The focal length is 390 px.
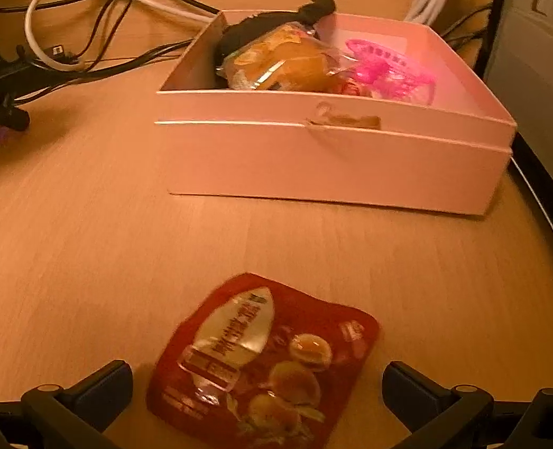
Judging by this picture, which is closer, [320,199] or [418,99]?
[320,199]

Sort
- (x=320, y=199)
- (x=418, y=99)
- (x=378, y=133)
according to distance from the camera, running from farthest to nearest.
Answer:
(x=418, y=99)
(x=320, y=199)
(x=378, y=133)

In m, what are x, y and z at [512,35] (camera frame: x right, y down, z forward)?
(0.196, -0.164, 0.267)

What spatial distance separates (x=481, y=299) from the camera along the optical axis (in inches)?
7.71

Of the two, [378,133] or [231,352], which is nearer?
[231,352]

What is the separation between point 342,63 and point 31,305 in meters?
0.22

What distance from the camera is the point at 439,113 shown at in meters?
0.19

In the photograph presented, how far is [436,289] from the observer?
199mm

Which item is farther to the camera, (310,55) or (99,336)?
(310,55)

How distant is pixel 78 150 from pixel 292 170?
169 mm

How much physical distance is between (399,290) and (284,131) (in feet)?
0.33

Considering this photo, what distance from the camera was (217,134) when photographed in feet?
0.68

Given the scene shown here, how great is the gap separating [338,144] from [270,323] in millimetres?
102

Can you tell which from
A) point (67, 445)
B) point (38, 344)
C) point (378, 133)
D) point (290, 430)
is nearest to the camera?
point (67, 445)

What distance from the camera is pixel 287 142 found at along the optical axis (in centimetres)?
21.0

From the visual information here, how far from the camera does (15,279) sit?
188mm

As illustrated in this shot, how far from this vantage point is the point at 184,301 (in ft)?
0.61

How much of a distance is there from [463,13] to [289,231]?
316 mm

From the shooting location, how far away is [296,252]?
211mm

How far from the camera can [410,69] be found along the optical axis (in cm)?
31.7

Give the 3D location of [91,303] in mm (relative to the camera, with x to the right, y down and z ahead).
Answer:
(-92, 37, 180)

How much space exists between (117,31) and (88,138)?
0.589 ft

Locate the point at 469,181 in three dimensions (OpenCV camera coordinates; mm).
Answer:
(115, -28, 219)
